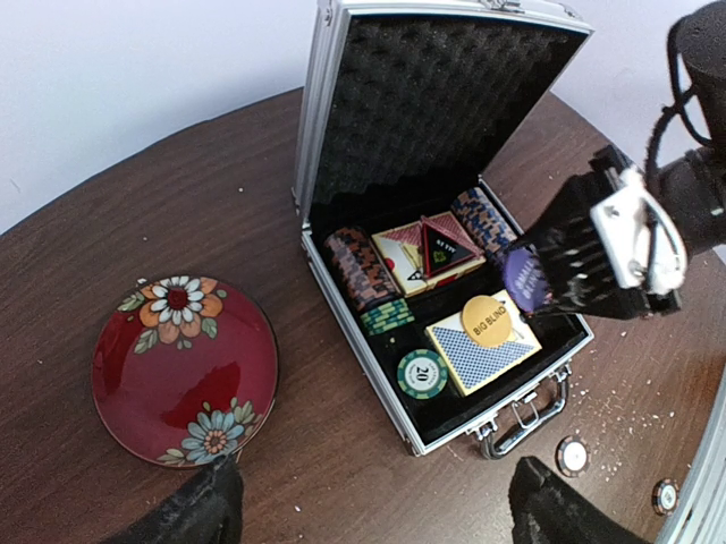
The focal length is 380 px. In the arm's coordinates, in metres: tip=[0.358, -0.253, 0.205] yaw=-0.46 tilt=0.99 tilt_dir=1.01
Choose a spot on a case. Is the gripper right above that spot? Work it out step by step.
Case: pixel (420, 90)
Spot straight below the gripper: (336, 489)
Offset right in the picture: about 0.033 m
Offset up in the picture: about 0.235 m
Picture right, in the arm's axes = (cos(yaw), sin(yaw)) = (cos(-0.46), sin(-0.46)) = (0.896, -0.444)
Picture up, in the arm's axes = (-sin(yaw), cos(yaw)) = (0.444, 0.896)
Move = offset right * picture right + offset up * picture up = 0.033 * (0.896, -0.444) + 0.235 * (0.444, 0.896) = (0.134, 0.196) m
New position = tip + move = (0.358, -0.253) + (0.134, 0.196) = (0.492, -0.057) m
Distance to move = sqrt(0.134^2 + 0.196^2) = 0.237 m
Lined up (within 0.02 m)? 0.237 >= 0.02, so no
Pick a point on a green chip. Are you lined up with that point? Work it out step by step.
Green chip: pixel (422, 368)
Spot straight below the gripper: (336, 489)
Offset right in the picture: about 0.063 m
Offset up in the picture: about 0.095 m
Picture right, in the arm's axes = (cos(yaw), sin(yaw)) = (cos(-0.46), sin(-0.46)) = (0.896, -0.444)
Picture up, in the arm's axes = (-sin(yaw), cos(yaw)) = (0.444, 0.896)
Move = offset right * picture right + offset up * picture up = 0.063 * (0.896, -0.444) + 0.095 * (0.444, 0.896) = (0.099, 0.057) m
New position = tip + move = (0.358, -0.253) + (0.099, 0.057) = (0.457, -0.196) m
Distance to move = sqrt(0.099^2 + 0.057^2) = 0.114 m
Lined up (within 0.02 m)? 0.114 >= 0.02, so no
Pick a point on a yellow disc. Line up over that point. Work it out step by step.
Yellow disc: pixel (484, 316)
Spot straight below the gripper: (336, 489)
Offset right in the picture: about 0.117 m
Offset up in the picture: about 0.138 m
Picture right, in the arm's axes = (cos(yaw), sin(yaw)) = (cos(-0.46), sin(-0.46)) = (0.896, -0.444)
Picture up, in the arm's axes = (-sin(yaw), cos(yaw)) = (0.444, 0.896)
Move = offset right * picture right + offset up * picture up = 0.117 * (0.896, -0.444) + 0.138 * (0.444, 0.896) = (0.166, 0.072) m
New position = tip + move = (0.358, -0.253) + (0.166, 0.072) = (0.524, -0.181) m
Distance to move = sqrt(0.166^2 + 0.072^2) = 0.181 m
Lined up to begin with (within 0.02 m)? 0.181 >= 0.02, so no
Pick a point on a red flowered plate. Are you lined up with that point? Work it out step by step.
Red flowered plate: pixel (185, 357)
Spot straight below the gripper: (336, 489)
Offset right in the picture: about -0.126 m
Offset up in the picture: about 0.090 m
Picture right, in the arm's axes = (cos(yaw), sin(yaw)) = (cos(-0.46), sin(-0.46)) = (0.896, -0.444)
Picture up, in the arm's axes = (-sin(yaw), cos(yaw)) = (0.444, 0.896)
Move = offset right * picture right + offset up * picture up = -0.126 * (0.896, -0.444) + 0.090 * (0.444, 0.896) = (-0.073, 0.137) m
New position = tip + move = (0.358, -0.253) + (-0.073, 0.137) = (0.285, -0.116) m
Distance to move = sqrt((-0.073)^2 + 0.137^2) = 0.155 m
Lined up (within 0.02 m)? 0.155 >= 0.02, so no
